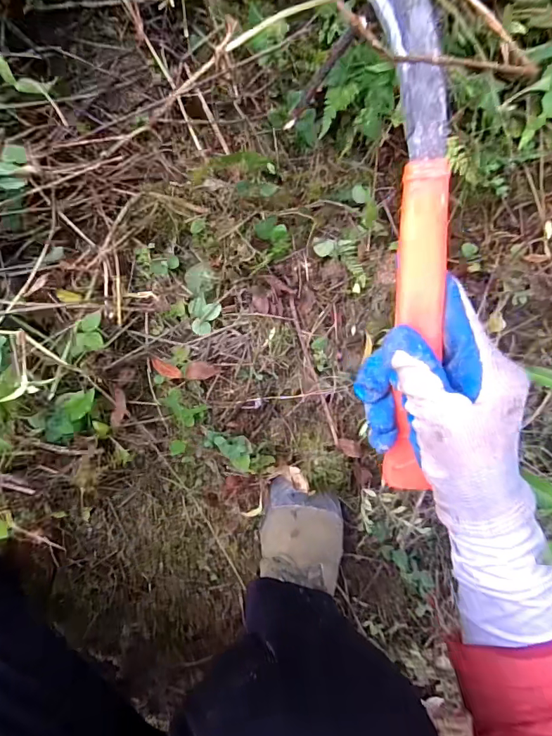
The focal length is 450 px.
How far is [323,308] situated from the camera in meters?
0.456

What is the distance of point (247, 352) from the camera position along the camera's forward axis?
16.56 inches

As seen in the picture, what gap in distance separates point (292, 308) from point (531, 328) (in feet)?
0.870

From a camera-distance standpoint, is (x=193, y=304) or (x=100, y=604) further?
(x=100, y=604)

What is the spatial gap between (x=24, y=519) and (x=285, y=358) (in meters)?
0.284

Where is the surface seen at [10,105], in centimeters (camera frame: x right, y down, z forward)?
(-23.4, -23.0, 36.4)

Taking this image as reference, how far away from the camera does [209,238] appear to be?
0.416 m

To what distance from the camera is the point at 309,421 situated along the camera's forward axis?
0.476m

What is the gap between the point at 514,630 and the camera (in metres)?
0.278

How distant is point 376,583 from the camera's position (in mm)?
526

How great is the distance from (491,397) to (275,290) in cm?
23.8

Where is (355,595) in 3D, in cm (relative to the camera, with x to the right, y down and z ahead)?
(8.6, 25.9, 52.4)

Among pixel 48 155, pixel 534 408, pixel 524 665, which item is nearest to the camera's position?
pixel 524 665

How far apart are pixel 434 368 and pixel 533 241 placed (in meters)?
0.345

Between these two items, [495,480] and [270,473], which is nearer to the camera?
[495,480]

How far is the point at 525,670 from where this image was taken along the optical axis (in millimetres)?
280

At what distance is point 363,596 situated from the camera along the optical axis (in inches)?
20.80

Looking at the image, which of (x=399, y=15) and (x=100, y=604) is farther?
(x=100, y=604)

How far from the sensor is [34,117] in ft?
1.271

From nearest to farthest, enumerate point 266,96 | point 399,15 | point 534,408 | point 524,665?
point 399,15 < point 524,665 < point 266,96 < point 534,408

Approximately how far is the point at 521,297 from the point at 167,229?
0.359m

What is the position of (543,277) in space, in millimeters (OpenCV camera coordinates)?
(276, -96, 502)

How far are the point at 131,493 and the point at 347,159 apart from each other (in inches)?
16.74
